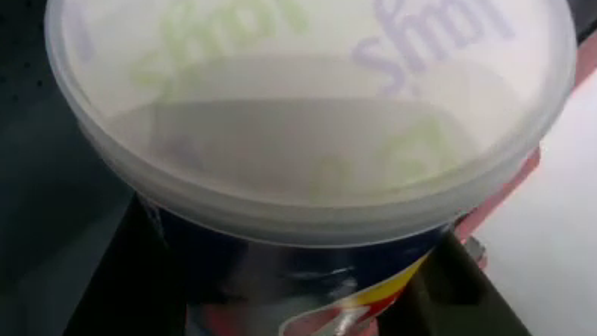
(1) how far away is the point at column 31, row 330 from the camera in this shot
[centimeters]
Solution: 31.3 cm.
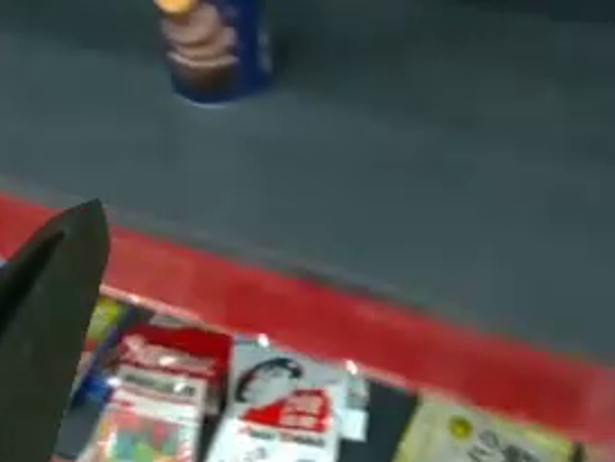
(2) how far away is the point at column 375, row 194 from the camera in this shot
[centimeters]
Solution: 41.2 cm.
